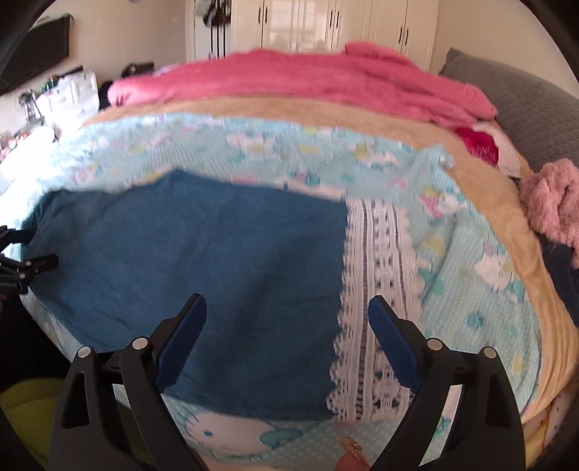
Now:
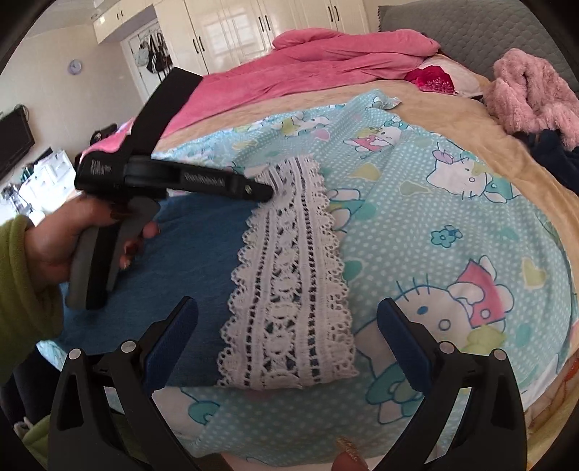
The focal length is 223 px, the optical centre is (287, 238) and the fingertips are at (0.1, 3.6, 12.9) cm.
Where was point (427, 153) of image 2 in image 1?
[479, 243]
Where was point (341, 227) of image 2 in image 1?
[419, 295]
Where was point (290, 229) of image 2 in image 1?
[388, 287]
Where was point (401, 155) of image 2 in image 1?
[461, 238]
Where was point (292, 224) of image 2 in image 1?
[390, 283]
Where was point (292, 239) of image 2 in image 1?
[390, 300]
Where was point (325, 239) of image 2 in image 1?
[414, 307]
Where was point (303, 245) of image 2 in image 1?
[401, 310]
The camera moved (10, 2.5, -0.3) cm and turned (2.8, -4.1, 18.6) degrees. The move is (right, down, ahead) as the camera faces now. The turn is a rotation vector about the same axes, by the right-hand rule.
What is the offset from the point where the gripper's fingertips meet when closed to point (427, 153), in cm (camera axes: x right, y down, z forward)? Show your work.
In image 1: (479, 243)
Lens distortion: too large to triangulate
Depth: about 19.6 cm
Right of the camera: about 15.4 cm
Down from the camera: about -9.4 cm
From the fingertips = (right, down, depth) - fingertips = (15.4, -9.4, 19.6) - (0.1, 3.6, 12.9) = (15.3, -13.0, 6.7) cm
If I closed now, would that point be between the fingertips? no
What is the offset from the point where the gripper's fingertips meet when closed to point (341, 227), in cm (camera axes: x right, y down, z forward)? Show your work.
In image 1: (419, 295)
Lens distortion: too large to triangulate
Depth: about 16.1 cm
Right of the camera = (x - centre x) * depth / focal length = (341 - 287) * 16.1 / 223 = 3.9 cm
Down from the camera = (y - centre y) * depth / focal length = (227 - 238) * 16.1 / 223 = -0.8 cm
From the fingertips = (right, down, depth) - fingertips = (3.9, -0.8, 16.1) - (0.1, 3.6, 12.9) = (3.8, -4.4, 3.2) cm
If I closed now, would that point be between the fingertips? no
